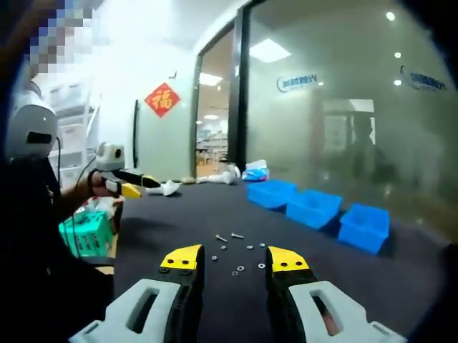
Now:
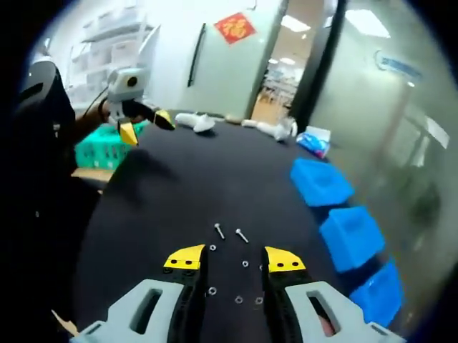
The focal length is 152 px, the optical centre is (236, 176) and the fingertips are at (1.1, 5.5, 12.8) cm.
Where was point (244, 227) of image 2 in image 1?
[236, 232]
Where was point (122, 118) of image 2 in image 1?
[120, 181]
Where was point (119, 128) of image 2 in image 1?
[120, 188]
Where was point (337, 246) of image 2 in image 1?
[306, 215]
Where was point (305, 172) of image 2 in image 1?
[259, 189]
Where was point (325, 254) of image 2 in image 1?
[301, 226]
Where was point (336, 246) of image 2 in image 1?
[305, 216]
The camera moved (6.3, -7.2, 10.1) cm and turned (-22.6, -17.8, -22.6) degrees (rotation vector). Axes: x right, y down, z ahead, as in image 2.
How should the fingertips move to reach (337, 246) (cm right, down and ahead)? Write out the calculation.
In image 1: (306, 215)
Lens distortion: too large to triangulate
Depth ≈ 20.4 cm
Right of the camera ≈ 18.0 cm
Down from the camera ≈ 12.6 cm
Offset = (right, down, depth) - fingertips = (18.0, 12.6, 20.4) - (1.1, 5.5, 12.8) = (16.9, 7.1, 7.6) cm
Between the fingers? no
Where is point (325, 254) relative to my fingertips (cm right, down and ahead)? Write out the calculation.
In image 1: (301, 226)
Lens distortion: too large to triangulate
Depth ≈ 21.6 cm
Right of the camera ≈ 16.5 cm
Down from the camera ≈ 14.5 cm
Offset = (right, down, depth) - fingertips = (16.5, 14.5, 21.6) - (1.1, 5.5, 12.8) = (15.4, 9.0, 8.8) cm
Between the fingers? no
